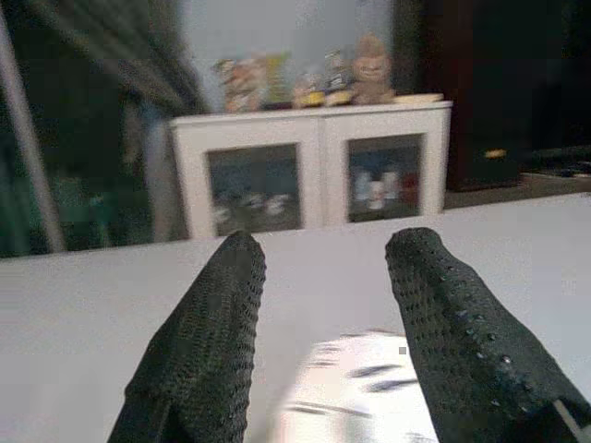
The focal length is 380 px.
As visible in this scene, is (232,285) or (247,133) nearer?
(232,285)

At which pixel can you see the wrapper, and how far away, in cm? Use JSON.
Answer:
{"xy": [356, 392], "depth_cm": 22.8}

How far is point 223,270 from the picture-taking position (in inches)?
3.06

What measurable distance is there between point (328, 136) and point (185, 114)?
48.3cm

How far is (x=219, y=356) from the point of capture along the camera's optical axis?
6.2 cm

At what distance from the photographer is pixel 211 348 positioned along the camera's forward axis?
0.203 feet

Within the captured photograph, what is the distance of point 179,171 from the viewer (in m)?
0.924

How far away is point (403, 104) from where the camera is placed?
1001 mm

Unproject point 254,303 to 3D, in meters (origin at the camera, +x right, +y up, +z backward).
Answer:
(-0.011, -0.019, -0.090)

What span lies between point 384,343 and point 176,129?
773 millimetres

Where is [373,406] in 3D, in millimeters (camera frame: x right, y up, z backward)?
(43, -107, -218)

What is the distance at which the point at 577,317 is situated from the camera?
329mm

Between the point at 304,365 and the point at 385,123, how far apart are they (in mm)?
824

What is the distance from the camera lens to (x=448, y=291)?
69 mm

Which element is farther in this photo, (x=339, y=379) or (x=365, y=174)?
(x=365, y=174)

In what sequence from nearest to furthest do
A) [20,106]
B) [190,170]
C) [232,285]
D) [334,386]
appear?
[232,285] < [334,386] < [190,170] < [20,106]

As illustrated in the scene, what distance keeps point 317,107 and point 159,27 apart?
1.673 ft

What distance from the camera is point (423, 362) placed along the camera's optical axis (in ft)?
0.262
